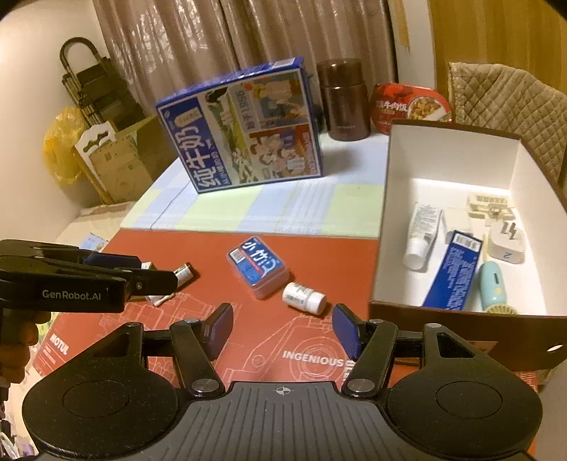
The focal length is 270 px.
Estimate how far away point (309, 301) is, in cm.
29.3
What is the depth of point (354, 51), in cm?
109.3
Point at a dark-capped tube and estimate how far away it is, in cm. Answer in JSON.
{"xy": [184, 273], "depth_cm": 37.6}
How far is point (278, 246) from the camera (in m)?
0.399
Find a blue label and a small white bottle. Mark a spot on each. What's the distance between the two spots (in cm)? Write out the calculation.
Blue label: pixel (257, 266), depth ≈ 33.9 cm
Small white bottle: pixel (304, 296), depth ≈ 29.6 cm
Difference across the image ≈ 6.5 cm
Depth difference = 33.9 - 29.6 = 4.3 cm
Total distance = √(difference across the image² + depth difference²) = √(6.5² + 4.3²) = 7.8 cm
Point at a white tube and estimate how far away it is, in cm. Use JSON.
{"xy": [422, 234], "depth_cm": 31.7}
